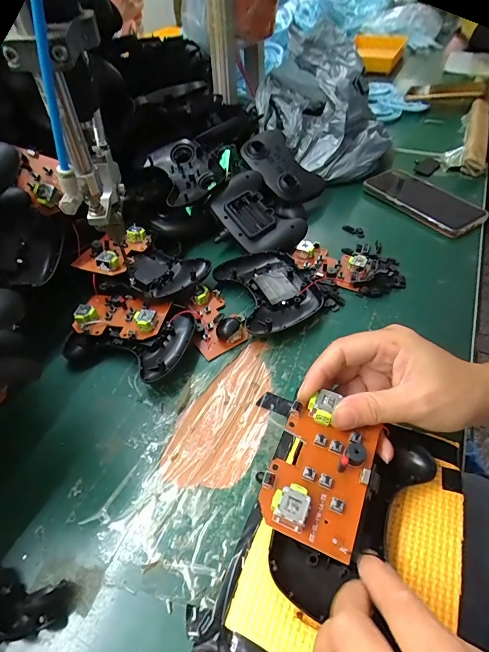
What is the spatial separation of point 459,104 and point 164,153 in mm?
538

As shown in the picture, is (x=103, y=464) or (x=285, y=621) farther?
(x=103, y=464)

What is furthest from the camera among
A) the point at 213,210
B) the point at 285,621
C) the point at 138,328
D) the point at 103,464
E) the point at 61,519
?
the point at 213,210

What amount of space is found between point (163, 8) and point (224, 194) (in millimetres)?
1051

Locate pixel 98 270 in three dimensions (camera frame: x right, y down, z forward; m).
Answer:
(-0.152, -0.057, 0.387)

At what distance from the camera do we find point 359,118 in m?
0.549

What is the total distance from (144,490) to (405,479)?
0.186 m

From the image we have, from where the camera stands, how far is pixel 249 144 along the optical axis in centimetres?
50.4

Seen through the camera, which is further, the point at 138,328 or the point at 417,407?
the point at 138,328

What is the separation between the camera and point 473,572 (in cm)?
32.8

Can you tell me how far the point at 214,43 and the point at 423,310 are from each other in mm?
502

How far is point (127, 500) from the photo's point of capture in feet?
0.907

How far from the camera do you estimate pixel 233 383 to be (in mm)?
346

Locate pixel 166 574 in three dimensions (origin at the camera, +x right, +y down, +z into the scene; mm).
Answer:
(-51, 163, 243)

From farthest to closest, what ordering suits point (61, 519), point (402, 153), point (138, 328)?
point (402, 153)
point (138, 328)
point (61, 519)

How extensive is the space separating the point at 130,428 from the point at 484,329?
1411mm

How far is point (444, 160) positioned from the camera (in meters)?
0.581

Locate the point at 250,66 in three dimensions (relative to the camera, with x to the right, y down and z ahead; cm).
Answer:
(1.0, -48.3, 69.6)

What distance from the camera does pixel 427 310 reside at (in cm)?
40.8

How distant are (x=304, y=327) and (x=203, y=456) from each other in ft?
0.543

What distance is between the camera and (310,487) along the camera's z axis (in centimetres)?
21.7

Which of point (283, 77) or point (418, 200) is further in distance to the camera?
point (283, 77)

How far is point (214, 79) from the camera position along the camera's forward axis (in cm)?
60.6
